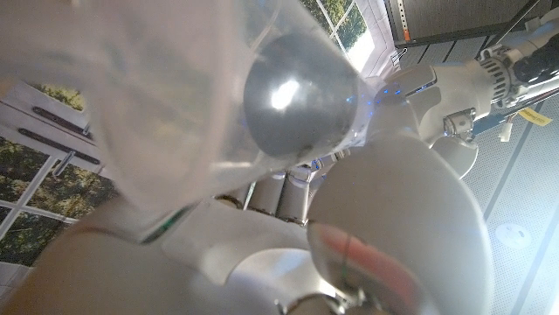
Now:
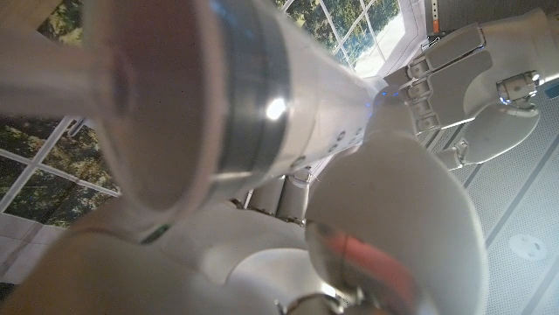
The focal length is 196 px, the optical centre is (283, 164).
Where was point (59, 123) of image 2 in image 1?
[44, 164]
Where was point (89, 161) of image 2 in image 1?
[75, 198]
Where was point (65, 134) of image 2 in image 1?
[50, 174]
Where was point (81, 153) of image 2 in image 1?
[67, 191]
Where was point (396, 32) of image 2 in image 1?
[366, 47]
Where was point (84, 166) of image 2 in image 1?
[70, 204]
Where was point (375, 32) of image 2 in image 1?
[346, 49]
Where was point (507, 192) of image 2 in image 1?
[488, 184]
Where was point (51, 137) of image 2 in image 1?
[36, 179]
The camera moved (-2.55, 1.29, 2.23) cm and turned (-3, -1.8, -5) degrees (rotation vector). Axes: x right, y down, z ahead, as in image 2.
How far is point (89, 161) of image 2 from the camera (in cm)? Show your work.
Match in image 1: (75, 198)
Lens distortion: small
Corrected for the turn = (75, 198) rotated by (3, 1.8, 5) degrees = (87, 169)
Shift in y = 169 - 161 = 8 px, too small to triangulate
Estimated depth ≈ 43.9 cm
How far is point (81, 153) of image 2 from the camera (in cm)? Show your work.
Match in image 1: (67, 191)
Lens distortion: small
Corrected for the turn = (67, 191) rotated by (3, 1.8, 5) degrees = (80, 162)
Shift in y = 162 - 153 = 9 px, too small to triangulate
Estimated depth ≈ 42.6 cm
